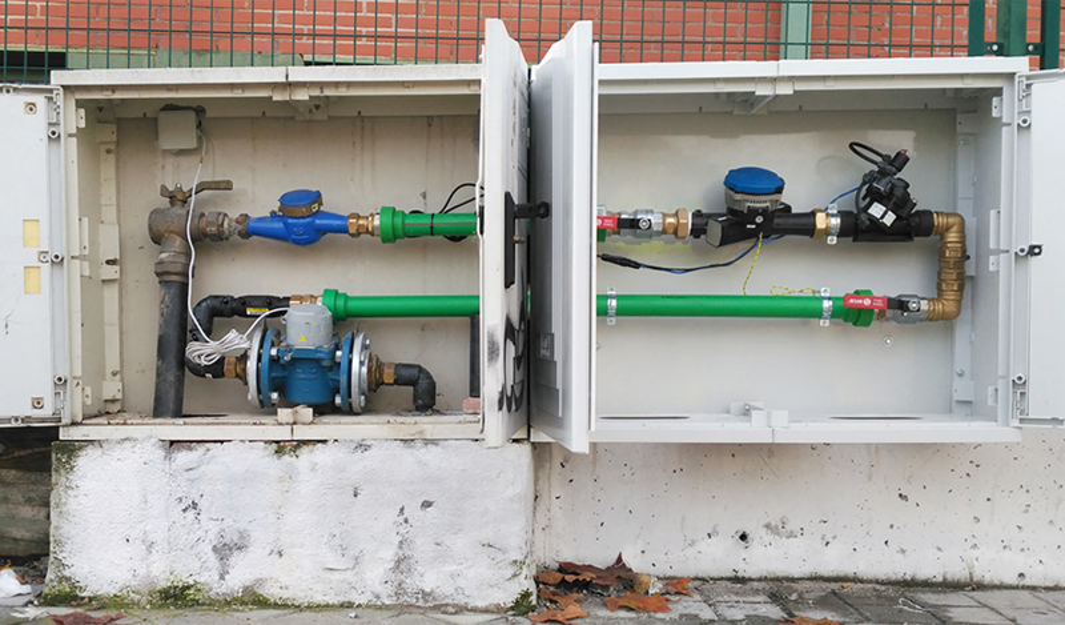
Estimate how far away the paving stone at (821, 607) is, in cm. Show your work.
Endpoints: (785, 607), (867, 619)
Real size ≈ 33.9 cm
Apparent size = √((867 - 785)² + (619 - 607)²) = 83 px
Focal length ≈ 730 px
Distance = focal length × real size / apparent size = 730 × 33.9 / 83 = 298.2 cm
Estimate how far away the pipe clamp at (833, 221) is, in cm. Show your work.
Endpoints: (833, 203), (833, 244)
Real size ≈ 17.8 cm
Apparent size = 244 - 203 = 41 px
Distance = focal length × real size / apparent size = 730 × 17.8 / 41 = 316.9 cm
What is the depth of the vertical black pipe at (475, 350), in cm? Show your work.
Endpoints: (474, 314), (474, 397)
Real size ≈ 37.0 cm
Apparent size = 397 - 314 = 83 px
Distance = focal length × real size / apparent size = 730 × 37.0 / 83 = 325.4 cm
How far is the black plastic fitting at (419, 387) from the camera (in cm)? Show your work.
Endpoints: (395, 363), (433, 408)
Real size ≈ 25.3 cm
Apparent size = √((433 - 395)² + (408 - 363)²) = 59 px
Distance = focal length × real size / apparent size = 730 × 25.3 / 59 = 313.0 cm
